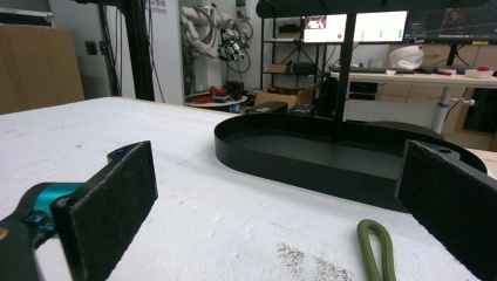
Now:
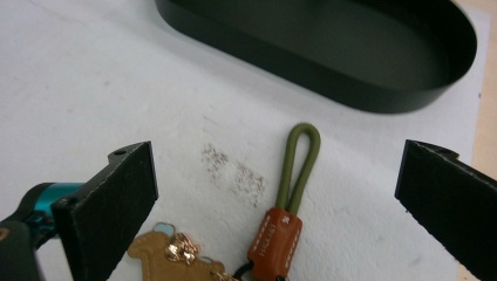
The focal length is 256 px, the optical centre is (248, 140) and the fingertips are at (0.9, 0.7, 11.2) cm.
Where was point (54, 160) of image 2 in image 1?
[132, 260]
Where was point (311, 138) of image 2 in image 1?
[378, 234]
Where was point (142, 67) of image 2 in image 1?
[210, 191]
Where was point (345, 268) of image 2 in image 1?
out of view
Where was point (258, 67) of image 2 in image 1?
[308, 189]
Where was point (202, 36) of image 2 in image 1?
[254, 169]
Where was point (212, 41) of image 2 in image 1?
[266, 172]
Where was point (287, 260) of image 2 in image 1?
out of view
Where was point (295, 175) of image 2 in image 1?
[379, 266]
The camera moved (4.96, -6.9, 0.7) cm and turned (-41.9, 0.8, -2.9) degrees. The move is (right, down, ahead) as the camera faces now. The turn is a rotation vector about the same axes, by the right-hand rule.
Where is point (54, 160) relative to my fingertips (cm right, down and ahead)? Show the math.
Same point in image 1: (132, 260)
Lens distortion: small
With the camera's turn undone = (132, 260) rotated by (41.9, -0.8, 2.9) degrees = (132, 57)
Parallax in y = 57 - 160 = -103 px
Pixels from centre = 57 - 140 = -83 px
Depth = (focal length × move down - pixels from centre × move ahead) / parallax = (256 × (-6.9) - (-83) × 0.7) / (-103) = (-1766.4 - (-58.1)) / (-103) = -1708.3 / (-103) = 16.6 cm
Right of the camera ≈ -12.7 cm
Down from the camera ≈ 1.4 cm
From the fingertips = (right, down, depth) - fingertips = (-12.7, 1.4, 16.6) - (0.9, 0.7, 11.2) = (-13.6, 0.7, 5.4) cm
Between the fingers? no
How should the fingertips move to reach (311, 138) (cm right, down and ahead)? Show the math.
Same point in image 1: (378, 234)
Lens distortion: small
With the camera's turn undone = (378, 234) rotated by (41.9, -0.8, 2.9) degrees = (374, 45)
Parallax in y = 45 - 138 = -93 px
Pixels from centre = 45 - 140 = -95 px
Depth = (focal length × move down - pixels from centre × move ahead) / parallax = (256 × (-6.9) - (-95) × 0.7) / (-93) = (-1766.4 - (-66.5)) / (-93) = -1699.9 / (-93) = 18.3 cm
Right of the camera = (x - centre x) × depth / focal length = (311 - 248) × 18.3 / 256 = 4.5 cm
Down from the camera = (y - centre y) × depth / focal length = (138 - 140) × 18.3 / 256 = -0.1 cm
From the fingertips = (right, down, depth) - fingertips = (4.5, -0.1, 18.3) - (0.9, 0.7, 11.2) = (3.6, -0.8, 7.1) cm
Between the fingers? no
